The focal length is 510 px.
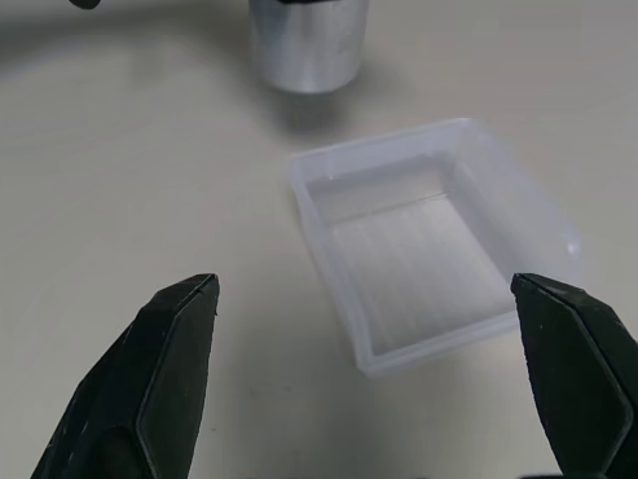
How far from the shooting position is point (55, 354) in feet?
0.738

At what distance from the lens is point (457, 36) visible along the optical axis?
0.428 meters

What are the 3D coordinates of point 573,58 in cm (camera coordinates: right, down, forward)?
(19.9, -14.1, 40.3)

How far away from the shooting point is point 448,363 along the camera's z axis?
224 mm

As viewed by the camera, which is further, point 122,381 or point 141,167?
point 141,167

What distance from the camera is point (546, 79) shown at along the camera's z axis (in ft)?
1.253

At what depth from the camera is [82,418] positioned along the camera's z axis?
75 mm

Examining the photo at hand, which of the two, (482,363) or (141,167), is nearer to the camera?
(482,363)

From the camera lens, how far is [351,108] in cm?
35.8

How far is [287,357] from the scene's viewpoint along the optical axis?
0.226 metres

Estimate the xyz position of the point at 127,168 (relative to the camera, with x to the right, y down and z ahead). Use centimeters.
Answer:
(-11.7, -4.3, 31.5)

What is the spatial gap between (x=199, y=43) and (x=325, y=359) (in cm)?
30.4

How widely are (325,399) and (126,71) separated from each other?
30.4 centimetres

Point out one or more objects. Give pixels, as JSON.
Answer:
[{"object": "clear square box", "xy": [430, 263]}]

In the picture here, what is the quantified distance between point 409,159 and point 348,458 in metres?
0.155

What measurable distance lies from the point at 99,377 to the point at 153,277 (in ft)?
0.591

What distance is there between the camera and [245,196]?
298mm

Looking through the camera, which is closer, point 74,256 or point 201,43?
point 74,256
